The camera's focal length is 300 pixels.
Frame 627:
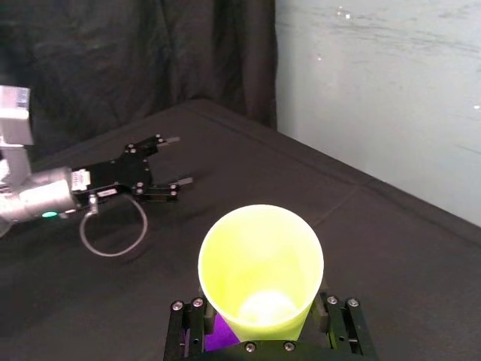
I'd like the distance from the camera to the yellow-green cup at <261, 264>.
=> 0.181 metres.
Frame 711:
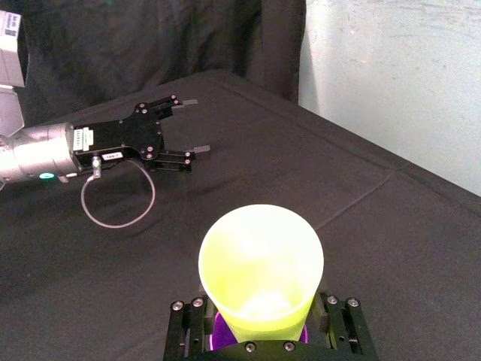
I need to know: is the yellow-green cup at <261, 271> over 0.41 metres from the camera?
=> No.
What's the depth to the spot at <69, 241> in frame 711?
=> 0.392 metres.
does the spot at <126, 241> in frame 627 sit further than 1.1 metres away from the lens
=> No.
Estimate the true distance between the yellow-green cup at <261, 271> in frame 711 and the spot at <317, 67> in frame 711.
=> 0.854 metres.
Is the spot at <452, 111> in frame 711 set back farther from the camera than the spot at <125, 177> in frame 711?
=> Yes.
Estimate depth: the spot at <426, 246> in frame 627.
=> 0.389 metres.
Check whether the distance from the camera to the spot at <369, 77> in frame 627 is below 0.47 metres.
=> No.
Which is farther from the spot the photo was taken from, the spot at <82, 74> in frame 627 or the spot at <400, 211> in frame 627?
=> The spot at <82, 74> in frame 627.
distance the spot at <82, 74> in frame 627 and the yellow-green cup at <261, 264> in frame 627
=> 0.707 metres.
